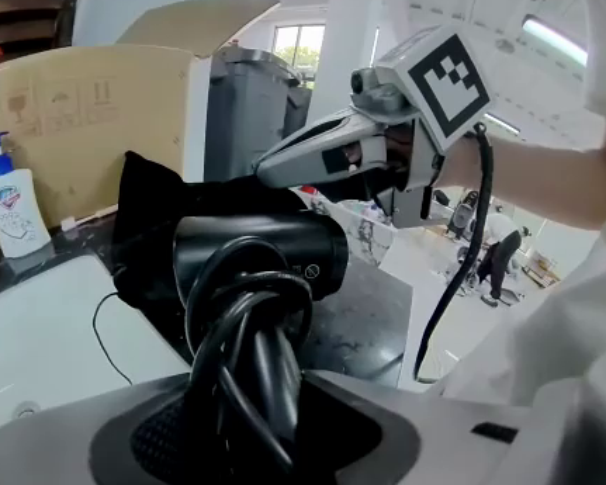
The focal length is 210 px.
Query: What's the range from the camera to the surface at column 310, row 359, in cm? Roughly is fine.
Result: About 16 cm.
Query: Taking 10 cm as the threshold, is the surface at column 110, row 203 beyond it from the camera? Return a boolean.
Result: True
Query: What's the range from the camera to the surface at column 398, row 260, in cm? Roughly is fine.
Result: About 253 cm.
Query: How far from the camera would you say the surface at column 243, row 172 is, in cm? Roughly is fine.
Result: About 96 cm.
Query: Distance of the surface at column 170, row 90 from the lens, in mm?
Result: About 285 mm.
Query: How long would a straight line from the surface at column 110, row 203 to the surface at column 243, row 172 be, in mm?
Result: About 735 mm.
